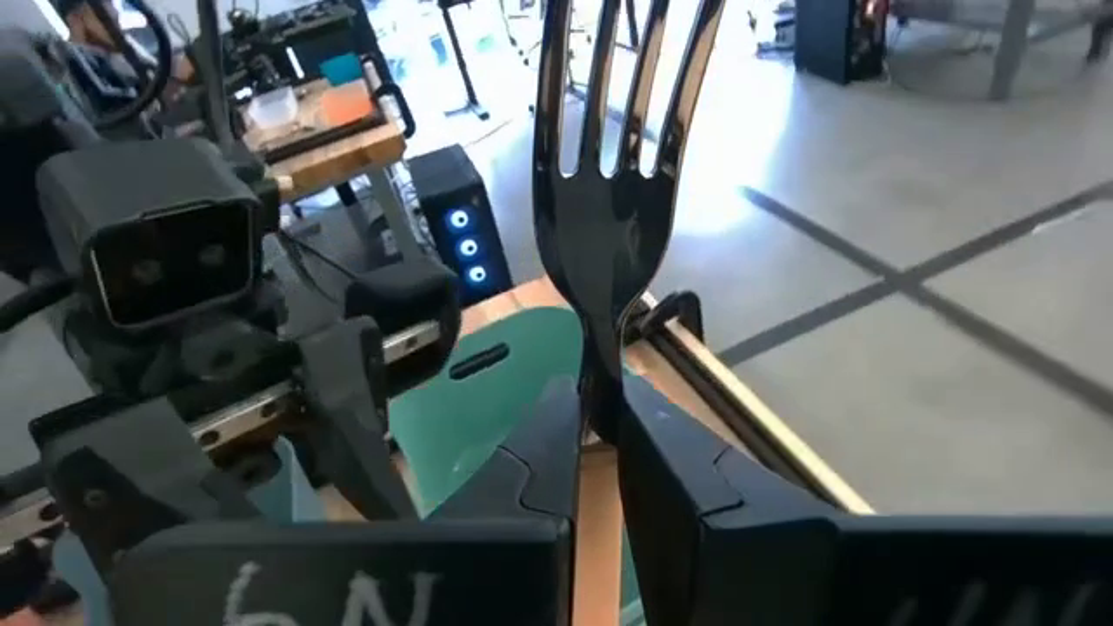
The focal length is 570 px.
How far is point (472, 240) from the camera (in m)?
2.169
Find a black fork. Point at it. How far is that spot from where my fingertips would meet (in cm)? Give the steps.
Where the fingertips would meet: at (609, 410), depth: about 10.9 cm
Black fork: at (600, 209), depth: about 9.9 cm
Ahead = object depth - fingertip depth = 9.9 - 10.9 = -1.0 cm
Right of the fingertips: about -0.2 cm
Down from the fingertips: about -3.6 cm
Distance = sqrt(ahead^2 + right^2 + down^2) = sqrt((-1.0)^2 + (-0.2)^2 + (-3.6)^2) = 3.7 cm
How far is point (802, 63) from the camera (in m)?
3.385
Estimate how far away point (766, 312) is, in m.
1.864
